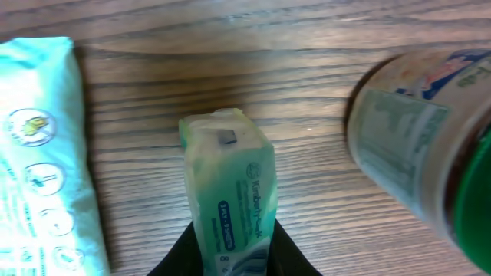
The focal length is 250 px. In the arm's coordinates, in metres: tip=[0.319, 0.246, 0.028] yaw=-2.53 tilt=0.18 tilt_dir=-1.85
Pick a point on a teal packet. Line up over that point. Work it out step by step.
Teal packet: pixel (38, 154)
Where the gripper would land: (233, 185)
Gap right in the image ≈ -0.069 m
Gap up in the image ≈ 0.030 m
Image right, in the arm's axes = (cos(yaw), sin(yaw)) = (cos(-2.53), sin(-2.53)) = (-0.819, -0.574)
Image up, in the arm's axes = (-sin(yaw), cos(yaw)) = (0.574, -0.819)
Move = gap right · image right + gap up · image up = -0.069 · (-0.819, -0.574) + 0.030 · (0.574, -0.819) = (0.074, 0.015) m
New position = tip + move = (0.319, 0.246) + (0.074, 0.015) = (0.393, 0.261) m
Distance to move = √(0.074² + 0.015²) = 0.076 m
Lined up already (within 0.02 m)? 0.076 ≥ 0.02, so no
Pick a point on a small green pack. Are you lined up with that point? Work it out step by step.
Small green pack: pixel (229, 180)
Where the gripper would land: (233, 185)
Gap right in the image ≈ -0.006 m
Gap up in the image ≈ 0.031 m
Image right, in the arm's axes = (cos(yaw), sin(yaw)) = (cos(-2.53), sin(-2.53)) = (-0.819, -0.574)
Image up, in the arm's axes = (-sin(yaw), cos(yaw)) = (0.574, -0.819)
Move = gap right · image right + gap up · image up = -0.006 · (-0.819, -0.574) + 0.031 · (0.574, -0.819) = (0.023, -0.022) m
New position = tip + move = (0.319, 0.246) + (0.023, -0.022) = (0.342, 0.224) m
Distance to move = √(0.023² + (-0.022)²) = 0.032 m
Lined up (within 0.02 m)? 0.032 ≥ 0.02, so no
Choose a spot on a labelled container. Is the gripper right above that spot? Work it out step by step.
Labelled container: pixel (406, 146)
Where the gripper would land: (233, 185)
Gap right in the image ≈ 0.053 m
Gap up in the image ≈ 0.035 m
Image right, in the arm's axes = (cos(yaw), sin(yaw)) = (cos(-2.53), sin(-2.53)) = (-0.819, -0.574)
Image up, in the arm's axes = (-sin(yaw), cos(yaw)) = (0.574, -0.819)
Move = gap right · image right + gap up · image up = 0.053 · (-0.819, -0.574) + 0.035 · (0.574, -0.819) = (-0.023, -0.059) m
New position = tip + move = (0.319, 0.246) + (-0.023, -0.059) = (0.296, 0.187) m
Distance to move = √((-0.023)² + (-0.059)²) = 0.063 m
Lined up (within 0.02 m)? 0.063 ≥ 0.02, so no
